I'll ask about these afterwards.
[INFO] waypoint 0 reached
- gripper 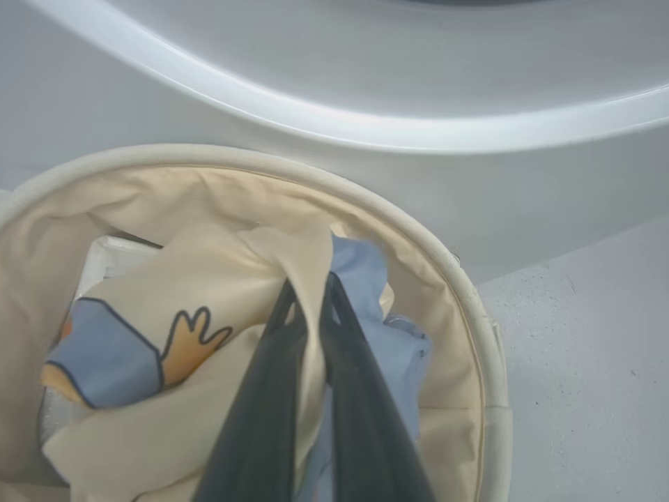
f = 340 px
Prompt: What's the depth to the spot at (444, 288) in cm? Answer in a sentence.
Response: The camera is 25.6 centimetres from the spot at (444, 288).

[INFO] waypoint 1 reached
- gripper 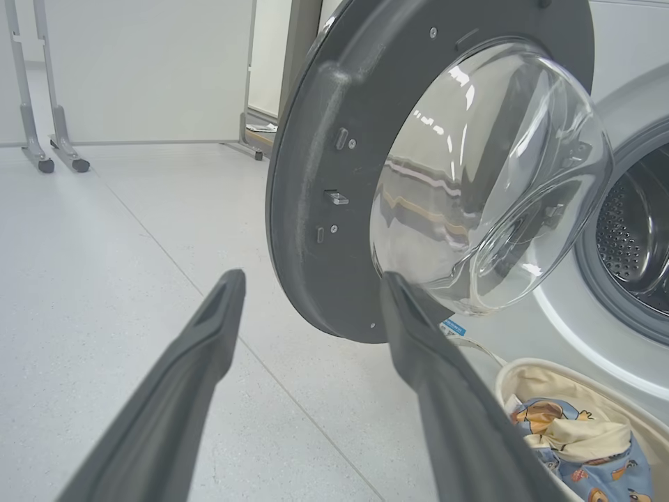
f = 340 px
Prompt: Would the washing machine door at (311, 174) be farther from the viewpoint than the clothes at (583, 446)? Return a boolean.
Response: False

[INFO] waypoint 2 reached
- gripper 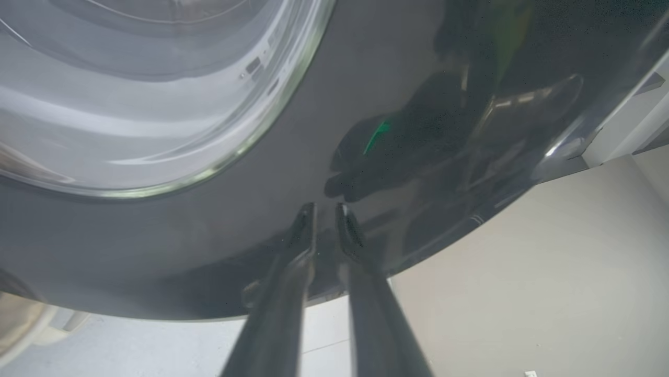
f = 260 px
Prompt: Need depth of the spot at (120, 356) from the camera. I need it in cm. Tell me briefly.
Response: Depth: 46.1 centimetres.

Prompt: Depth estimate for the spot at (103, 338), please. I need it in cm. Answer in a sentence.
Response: It's 44.7 centimetres away.

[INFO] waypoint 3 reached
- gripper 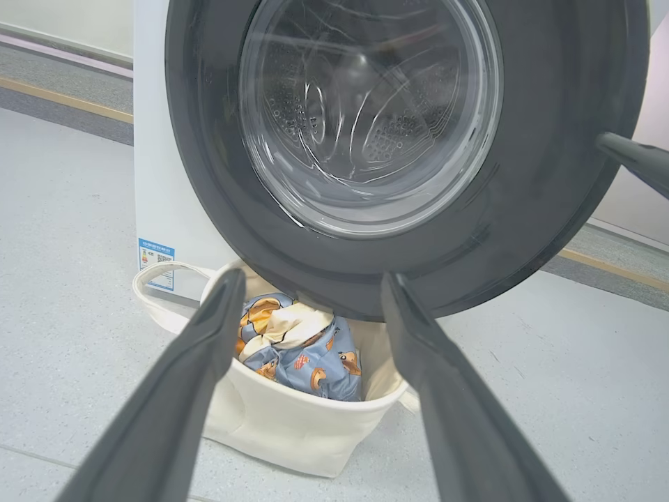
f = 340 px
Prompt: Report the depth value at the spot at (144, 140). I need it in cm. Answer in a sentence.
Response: The spot at (144, 140) sits about 49.4 centimetres away.

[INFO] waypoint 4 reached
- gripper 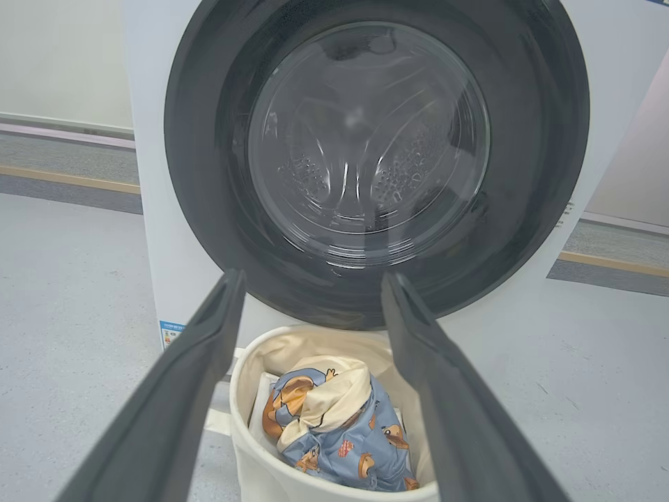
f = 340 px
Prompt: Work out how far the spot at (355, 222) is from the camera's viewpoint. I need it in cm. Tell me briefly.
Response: Around 50.8 centimetres.

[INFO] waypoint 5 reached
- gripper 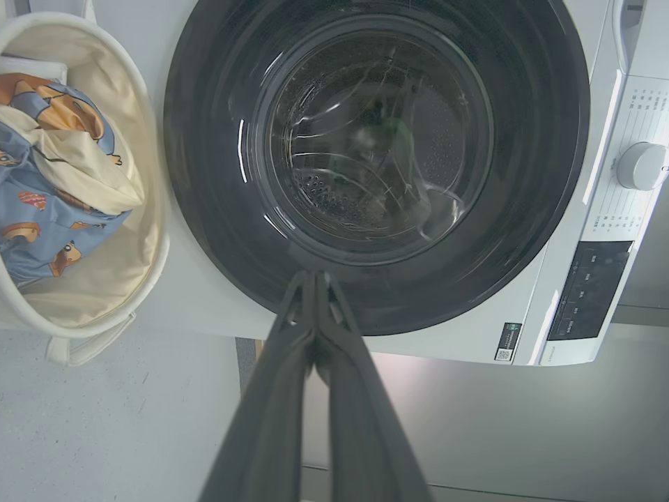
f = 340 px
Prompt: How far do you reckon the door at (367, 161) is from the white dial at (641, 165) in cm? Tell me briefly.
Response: roughly 32.4 centimetres

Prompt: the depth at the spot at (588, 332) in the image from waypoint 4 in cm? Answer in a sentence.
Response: The camera is 99.5 centimetres from the spot at (588, 332) in the image from waypoint 4.

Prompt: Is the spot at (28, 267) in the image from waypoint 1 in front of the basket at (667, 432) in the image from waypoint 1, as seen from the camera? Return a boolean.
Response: False

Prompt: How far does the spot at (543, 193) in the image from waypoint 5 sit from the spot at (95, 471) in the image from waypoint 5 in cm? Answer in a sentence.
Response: I get 94.4 centimetres.

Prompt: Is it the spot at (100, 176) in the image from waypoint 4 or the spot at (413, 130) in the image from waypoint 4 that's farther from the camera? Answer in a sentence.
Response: The spot at (100, 176) in the image from waypoint 4 is farther.

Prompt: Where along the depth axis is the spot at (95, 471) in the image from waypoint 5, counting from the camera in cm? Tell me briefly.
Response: Close to 67.5 centimetres.

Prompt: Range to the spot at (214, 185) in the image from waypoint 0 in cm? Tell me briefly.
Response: 24.0 centimetres, roughly.

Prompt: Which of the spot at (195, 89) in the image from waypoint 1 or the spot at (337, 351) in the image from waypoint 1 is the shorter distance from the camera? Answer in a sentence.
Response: The spot at (337, 351) in the image from waypoint 1 is in front.

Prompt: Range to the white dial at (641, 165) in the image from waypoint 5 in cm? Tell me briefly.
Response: 39.2 centimetres from the camera.

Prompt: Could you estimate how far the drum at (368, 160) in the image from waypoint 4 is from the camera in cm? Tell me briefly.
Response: 46.0 centimetres.

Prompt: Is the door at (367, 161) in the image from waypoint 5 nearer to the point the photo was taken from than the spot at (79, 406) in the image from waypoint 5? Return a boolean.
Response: True

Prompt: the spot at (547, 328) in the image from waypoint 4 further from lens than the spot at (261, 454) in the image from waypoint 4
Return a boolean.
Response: True

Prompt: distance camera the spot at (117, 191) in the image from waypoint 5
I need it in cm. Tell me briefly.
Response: Looks like 30.2 centimetres.

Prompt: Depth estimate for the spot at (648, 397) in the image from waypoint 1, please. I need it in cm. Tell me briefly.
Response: Approximately 52.0 centimetres.

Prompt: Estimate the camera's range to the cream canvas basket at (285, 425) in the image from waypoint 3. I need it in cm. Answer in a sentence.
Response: The camera is 43.9 centimetres from the cream canvas basket at (285, 425) in the image from waypoint 3.

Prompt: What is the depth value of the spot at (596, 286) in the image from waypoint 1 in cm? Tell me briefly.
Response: 55.7 centimetres.

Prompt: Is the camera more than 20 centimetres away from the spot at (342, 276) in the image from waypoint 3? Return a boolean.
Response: True

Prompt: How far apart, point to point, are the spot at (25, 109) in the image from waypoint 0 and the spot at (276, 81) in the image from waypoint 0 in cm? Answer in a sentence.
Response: The distance is about 17.3 centimetres.

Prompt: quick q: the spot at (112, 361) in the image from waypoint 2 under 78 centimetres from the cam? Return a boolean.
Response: True

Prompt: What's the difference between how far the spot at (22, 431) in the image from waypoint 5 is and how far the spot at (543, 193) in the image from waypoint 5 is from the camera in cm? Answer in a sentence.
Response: The spot at (22, 431) in the image from waypoint 5 is farther by 11.1 centimetres.

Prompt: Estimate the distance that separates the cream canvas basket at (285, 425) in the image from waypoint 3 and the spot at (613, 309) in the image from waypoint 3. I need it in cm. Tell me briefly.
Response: Close to 132.7 centimetres.

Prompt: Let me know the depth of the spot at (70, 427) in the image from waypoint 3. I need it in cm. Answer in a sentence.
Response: That's 47.6 centimetres.

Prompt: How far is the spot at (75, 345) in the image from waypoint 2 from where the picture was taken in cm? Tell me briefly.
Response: Around 40.6 centimetres.

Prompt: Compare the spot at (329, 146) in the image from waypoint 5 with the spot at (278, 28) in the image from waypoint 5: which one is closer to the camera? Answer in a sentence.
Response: It looks like the spot at (278, 28) in the image from waypoint 5 is nearer.

